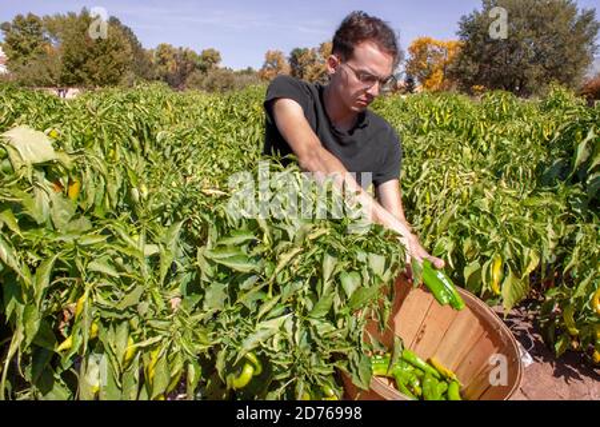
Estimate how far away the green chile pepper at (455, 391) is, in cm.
201.8
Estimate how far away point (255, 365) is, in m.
1.465
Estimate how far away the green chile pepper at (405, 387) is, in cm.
205.7
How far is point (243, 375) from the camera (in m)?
1.472
